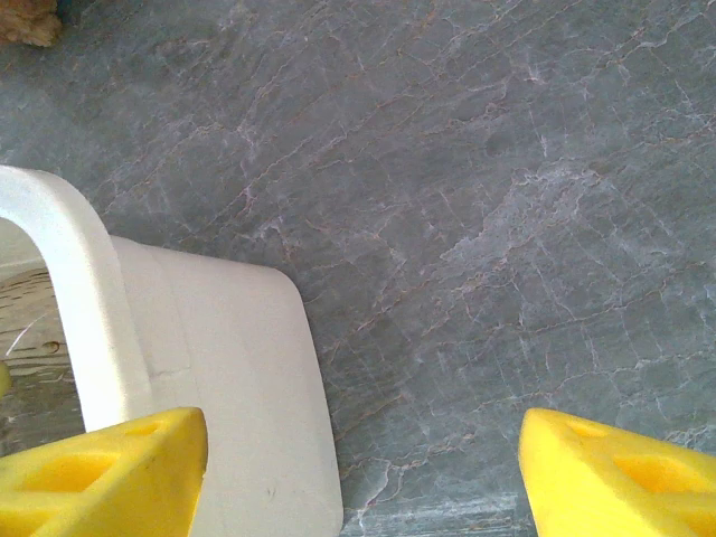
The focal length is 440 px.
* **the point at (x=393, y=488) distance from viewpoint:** 0.26 m
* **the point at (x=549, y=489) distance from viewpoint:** 0.08 m
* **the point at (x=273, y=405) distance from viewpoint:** 0.20 m
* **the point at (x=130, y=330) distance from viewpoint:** 0.12 m
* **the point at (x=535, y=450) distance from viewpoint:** 0.09 m
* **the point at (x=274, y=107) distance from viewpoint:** 0.30 m
